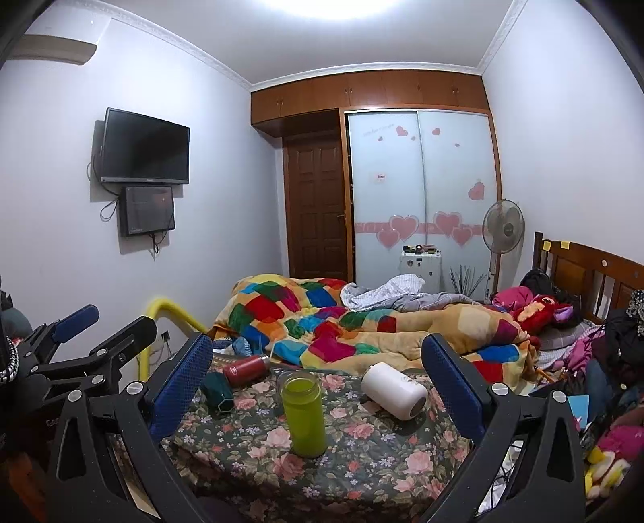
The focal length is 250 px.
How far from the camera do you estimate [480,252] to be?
200.6 centimetres

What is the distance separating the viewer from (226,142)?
2019mm

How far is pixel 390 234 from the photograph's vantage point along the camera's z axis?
2289mm

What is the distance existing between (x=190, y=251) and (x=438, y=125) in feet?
8.050

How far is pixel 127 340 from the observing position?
10.8 centimetres

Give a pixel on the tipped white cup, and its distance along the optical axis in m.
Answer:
(395, 391), 0.421 m

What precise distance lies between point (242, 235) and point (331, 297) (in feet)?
4.697

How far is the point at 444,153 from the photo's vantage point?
1.945 metres

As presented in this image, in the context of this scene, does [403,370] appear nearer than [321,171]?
Yes

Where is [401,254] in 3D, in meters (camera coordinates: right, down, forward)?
(0.733, -0.093, 2.004)

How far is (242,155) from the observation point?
2314mm

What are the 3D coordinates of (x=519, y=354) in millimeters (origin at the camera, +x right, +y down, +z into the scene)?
(701, 303, 596)

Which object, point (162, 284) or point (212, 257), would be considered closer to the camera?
point (162, 284)

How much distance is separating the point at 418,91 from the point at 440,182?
0.956 metres

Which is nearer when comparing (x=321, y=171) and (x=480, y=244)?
(x=480, y=244)

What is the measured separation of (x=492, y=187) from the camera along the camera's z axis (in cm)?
185.3

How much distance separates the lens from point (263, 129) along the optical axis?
2.613 m

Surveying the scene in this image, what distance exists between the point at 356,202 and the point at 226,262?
1.341 metres
